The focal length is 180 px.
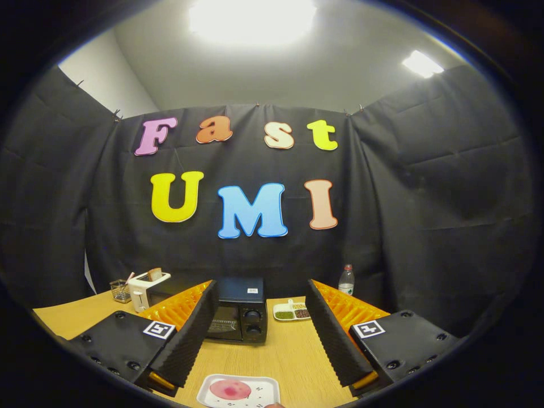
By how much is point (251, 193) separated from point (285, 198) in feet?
0.59

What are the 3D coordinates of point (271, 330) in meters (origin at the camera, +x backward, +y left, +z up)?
(-0.484, -0.002, -0.503)

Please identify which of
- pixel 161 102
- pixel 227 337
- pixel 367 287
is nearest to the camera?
pixel 227 337

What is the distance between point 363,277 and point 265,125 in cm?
115.7

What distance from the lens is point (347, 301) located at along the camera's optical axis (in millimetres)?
99

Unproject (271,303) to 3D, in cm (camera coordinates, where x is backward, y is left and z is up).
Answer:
(-73.1, -0.3, -53.0)

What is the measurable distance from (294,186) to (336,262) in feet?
1.72

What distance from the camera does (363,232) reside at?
0.87 m

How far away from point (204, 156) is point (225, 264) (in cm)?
67.1

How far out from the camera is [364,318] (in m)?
0.07

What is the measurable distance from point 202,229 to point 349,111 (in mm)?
1416

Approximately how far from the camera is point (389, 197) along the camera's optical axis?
2.600ft

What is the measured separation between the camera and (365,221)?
0.88 metres

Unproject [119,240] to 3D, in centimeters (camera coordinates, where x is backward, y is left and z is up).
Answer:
(-75.3, 87.9, -23.9)

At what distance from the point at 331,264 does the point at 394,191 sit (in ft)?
1.79

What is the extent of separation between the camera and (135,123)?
896 mm

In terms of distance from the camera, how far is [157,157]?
898 millimetres

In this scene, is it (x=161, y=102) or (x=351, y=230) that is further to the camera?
(x=161, y=102)

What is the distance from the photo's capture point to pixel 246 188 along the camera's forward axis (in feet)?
3.05

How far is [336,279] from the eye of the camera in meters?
0.87

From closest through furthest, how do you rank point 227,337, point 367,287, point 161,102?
point 227,337, point 367,287, point 161,102

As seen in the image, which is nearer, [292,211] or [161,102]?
[292,211]

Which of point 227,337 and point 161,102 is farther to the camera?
point 161,102
